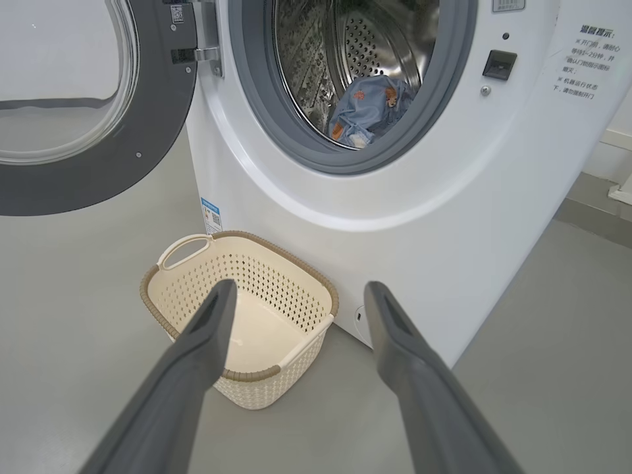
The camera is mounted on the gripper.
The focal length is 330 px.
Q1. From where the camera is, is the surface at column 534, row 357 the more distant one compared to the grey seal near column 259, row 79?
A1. Yes.

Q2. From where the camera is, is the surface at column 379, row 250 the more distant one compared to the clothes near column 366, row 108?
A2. No.

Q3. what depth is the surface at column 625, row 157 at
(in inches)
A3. Roughly 33.3 in.

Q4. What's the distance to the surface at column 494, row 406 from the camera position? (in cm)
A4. Roughly 48.3 cm.

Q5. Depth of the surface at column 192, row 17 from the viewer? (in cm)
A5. Roughly 42.5 cm.

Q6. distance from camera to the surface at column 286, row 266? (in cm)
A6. Roughly 55.2 cm.

